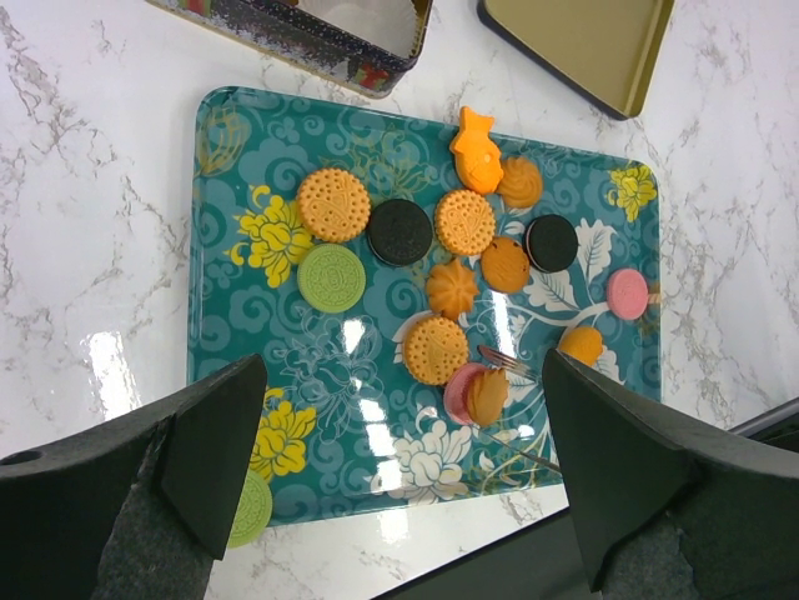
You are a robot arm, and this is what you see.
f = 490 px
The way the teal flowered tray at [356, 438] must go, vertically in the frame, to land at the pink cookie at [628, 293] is up.
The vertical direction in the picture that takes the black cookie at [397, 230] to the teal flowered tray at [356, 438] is down.
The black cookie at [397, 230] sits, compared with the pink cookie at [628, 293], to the left in the photo.
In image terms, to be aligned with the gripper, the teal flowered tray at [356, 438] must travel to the right.
